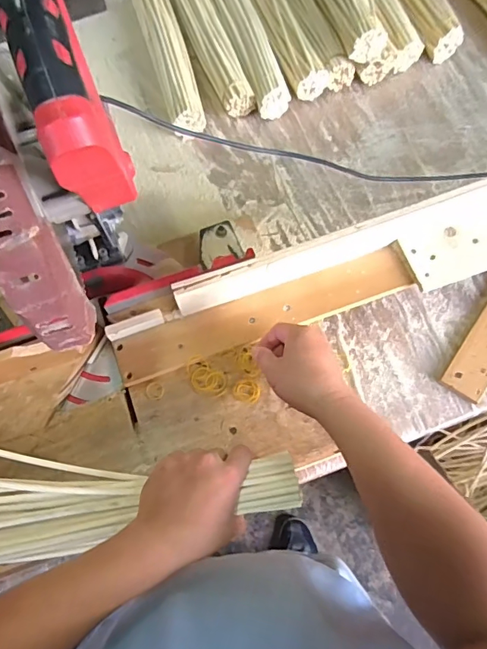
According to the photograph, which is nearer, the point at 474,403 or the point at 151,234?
the point at 474,403

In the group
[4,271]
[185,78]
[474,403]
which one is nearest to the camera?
[4,271]

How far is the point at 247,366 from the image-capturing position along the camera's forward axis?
0.578 m

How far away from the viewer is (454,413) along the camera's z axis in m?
0.681

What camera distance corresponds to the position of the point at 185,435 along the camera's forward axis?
548mm

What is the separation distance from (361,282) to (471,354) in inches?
8.78

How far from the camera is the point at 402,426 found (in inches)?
26.65

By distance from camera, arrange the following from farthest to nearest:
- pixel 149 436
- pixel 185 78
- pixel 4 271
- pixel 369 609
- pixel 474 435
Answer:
1. pixel 474 435
2. pixel 185 78
3. pixel 149 436
4. pixel 369 609
5. pixel 4 271

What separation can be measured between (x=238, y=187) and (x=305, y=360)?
1.513 ft

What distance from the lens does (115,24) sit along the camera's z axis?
993 millimetres

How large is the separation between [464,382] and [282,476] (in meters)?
0.357

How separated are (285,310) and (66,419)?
30.4cm

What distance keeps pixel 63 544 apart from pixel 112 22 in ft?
3.257

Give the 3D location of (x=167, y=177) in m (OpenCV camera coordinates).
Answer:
(-0.133, -0.254, 0.844)

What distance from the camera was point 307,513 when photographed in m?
1.337

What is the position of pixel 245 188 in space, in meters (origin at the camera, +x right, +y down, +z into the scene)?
(0.002, -0.232, 0.835)

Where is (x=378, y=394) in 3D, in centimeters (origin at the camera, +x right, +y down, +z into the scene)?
(19.7, 10.4, 68.5)

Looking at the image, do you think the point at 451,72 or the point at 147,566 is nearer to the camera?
the point at 147,566

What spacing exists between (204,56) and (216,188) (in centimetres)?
25.9

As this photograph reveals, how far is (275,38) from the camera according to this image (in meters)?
0.884

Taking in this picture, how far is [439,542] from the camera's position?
361 mm

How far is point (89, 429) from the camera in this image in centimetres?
55.3

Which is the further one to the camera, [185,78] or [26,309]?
[185,78]
